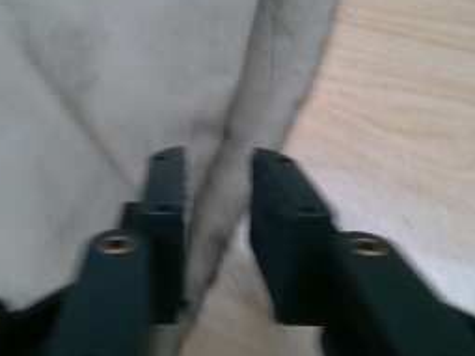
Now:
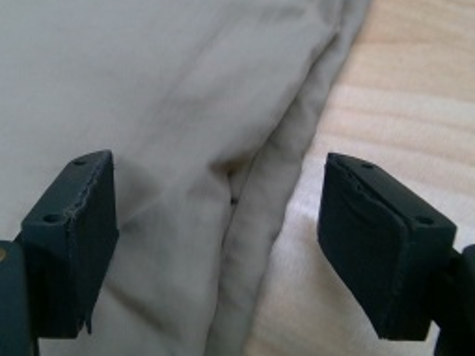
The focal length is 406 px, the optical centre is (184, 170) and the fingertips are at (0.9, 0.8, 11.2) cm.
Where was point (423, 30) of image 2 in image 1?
[346, 155]
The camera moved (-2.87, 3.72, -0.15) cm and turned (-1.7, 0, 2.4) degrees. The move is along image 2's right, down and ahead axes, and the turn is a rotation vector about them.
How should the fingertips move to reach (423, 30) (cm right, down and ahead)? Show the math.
Match in image 1: (346, 155)
Lens distortion: small
Without the rotation = (346, 155) rotated by (1.7, 0, -2.4) degrees = (345, 136)
Parallax in y = 136 - 30 = 106 px
Pixels from centre = 136 - 170 = -34 px
Depth = (focal length * move down - pixels from centre * move ahead) / parallax = (406 * 3.72 - (-34) * (-0.15)) / 106 = (1510.32 - 5.1) / 106 = 1505.22 / 106 = 14.2 cm
Right of the camera ≈ 8.5 cm
Down from the camera ≈ -5.0 cm
From the fingertips = (right, down, depth) - fingertips = (8.5, -5.0, 14.2) - (0.9, 0.8, 11.2) = (7.6, -5.8, 3.0) cm
Between the fingers? no
